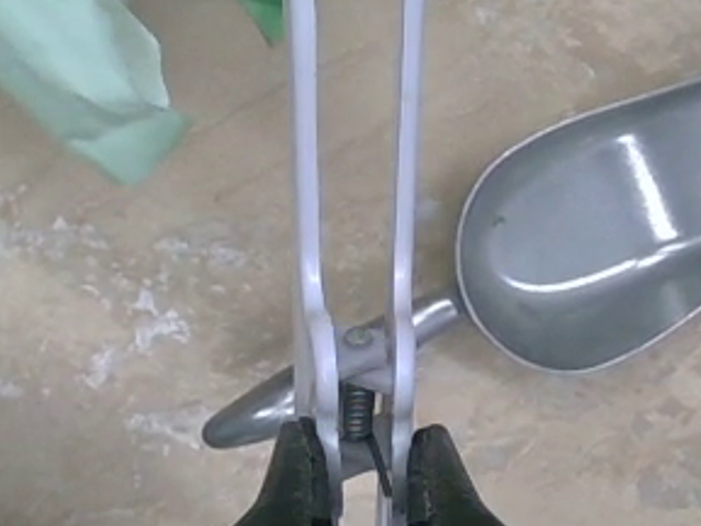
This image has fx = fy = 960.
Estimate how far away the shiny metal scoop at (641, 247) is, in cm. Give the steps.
True span ~ 7.7 cm
Endpoints: (577, 118), (679, 323)
Span in the image = sqrt((679 - 577)**2 + (323 - 118)**2) = 229 px
Distance from the camera = focal length * true span / span in the image = 960 * 7.7 / 229 = 32.3 cm
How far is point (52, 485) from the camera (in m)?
0.354
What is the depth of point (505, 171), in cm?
30.8
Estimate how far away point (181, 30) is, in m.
0.317
